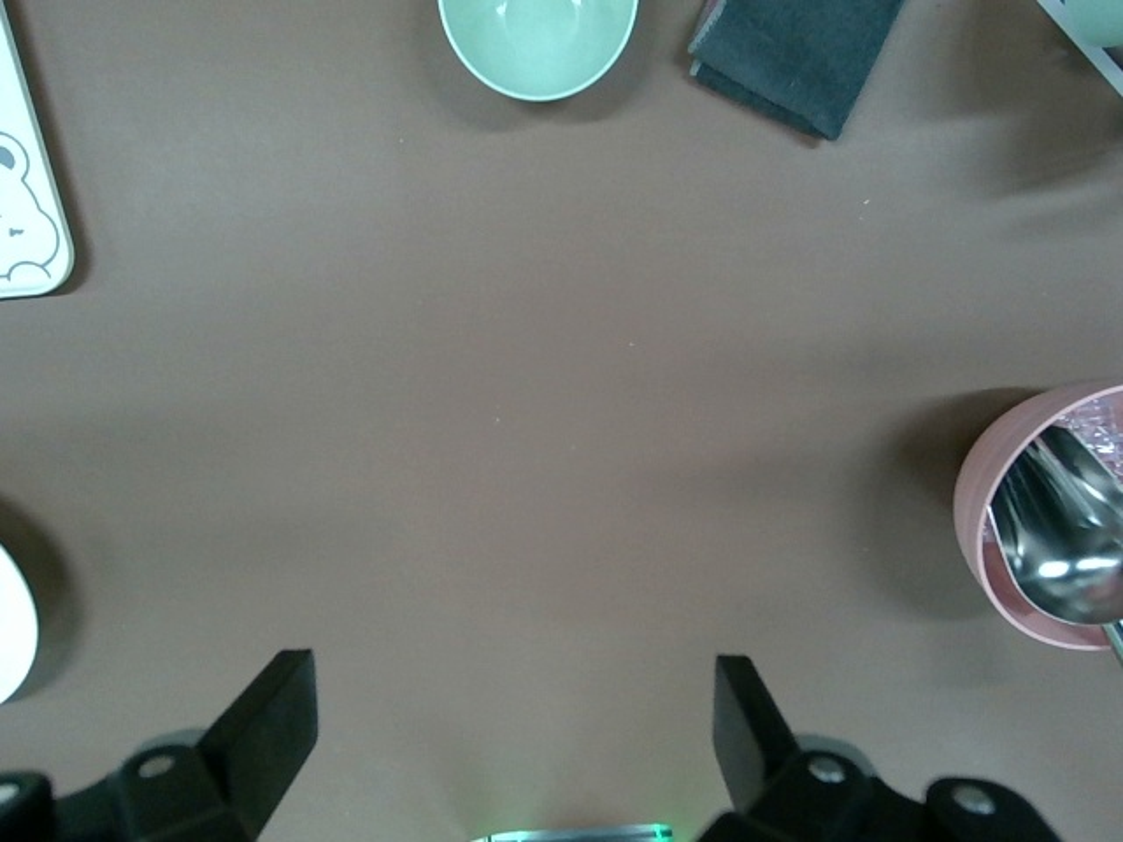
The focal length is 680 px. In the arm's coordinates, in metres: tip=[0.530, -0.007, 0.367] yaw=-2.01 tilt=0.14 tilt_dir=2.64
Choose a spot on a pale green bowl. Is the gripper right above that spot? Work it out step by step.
Pale green bowl: pixel (539, 51)
Going straight down, the gripper lands at: (550, 381)
Gap right in the picture ≈ -0.004 m
Gap up in the picture ≈ 0.227 m
Picture right, in the arm's axes = (cos(yaw), sin(yaw)) = (cos(-2.01), sin(-2.01)) = (-0.425, -0.905)
Picture up, in the arm's axes = (-sin(yaw), cos(yaw)) = (0.905, -0.425)
Move = gap right × picture right + gap up × picture up = -0.004 × (-0.425, -0.905) + 0.227 × (0.905, -0.425) = (0.207, -0.093) m
Target = tip + move = (0.530, -0.007) + (0.207, -0.093) = (0.737, -0.100) m
Distance to move = √(0.207² + (-0.093)²) = 0.227 m
Lined up (within 0.02 m)? 0.227 ≥ 0.02, so no
